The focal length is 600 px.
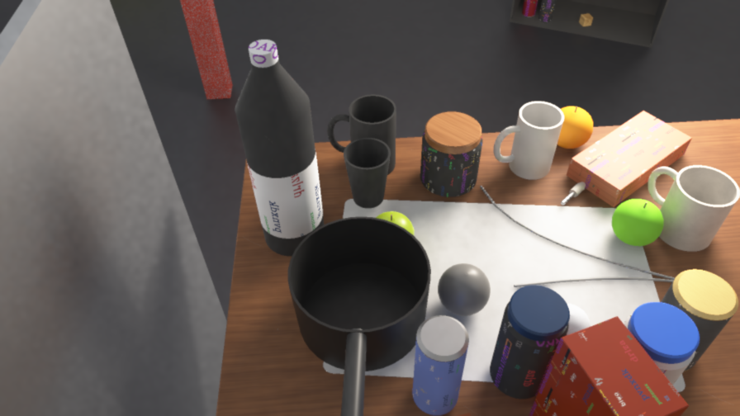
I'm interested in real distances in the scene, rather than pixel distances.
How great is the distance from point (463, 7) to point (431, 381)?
7.181ft

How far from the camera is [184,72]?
7.353 feet

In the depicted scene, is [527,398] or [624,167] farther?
[624,167]

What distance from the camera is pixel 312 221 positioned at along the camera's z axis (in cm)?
81.4

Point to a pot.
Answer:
(359,294)

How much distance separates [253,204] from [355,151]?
0.585 ft

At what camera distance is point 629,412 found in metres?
0.504

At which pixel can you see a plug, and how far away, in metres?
[574, 192], 0.906 metres

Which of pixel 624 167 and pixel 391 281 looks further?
pixel 624 167

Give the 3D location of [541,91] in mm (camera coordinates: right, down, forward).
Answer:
(607, -414, 2116)

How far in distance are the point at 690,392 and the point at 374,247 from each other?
0.416 meters

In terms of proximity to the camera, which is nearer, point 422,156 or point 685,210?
point 685,210

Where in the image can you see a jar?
[528, 340]

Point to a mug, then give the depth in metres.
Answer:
[691,215], 0.793 metres

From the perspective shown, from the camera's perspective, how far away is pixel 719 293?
0.644 meters

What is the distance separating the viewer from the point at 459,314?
2.456 feet

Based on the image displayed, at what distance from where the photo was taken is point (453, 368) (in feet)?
1.975

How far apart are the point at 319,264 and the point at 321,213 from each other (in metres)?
0.079

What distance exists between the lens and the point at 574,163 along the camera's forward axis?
3.009 ft

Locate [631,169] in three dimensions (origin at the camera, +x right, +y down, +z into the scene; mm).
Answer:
(393, -58, 898)

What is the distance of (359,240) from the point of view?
31.30 inches
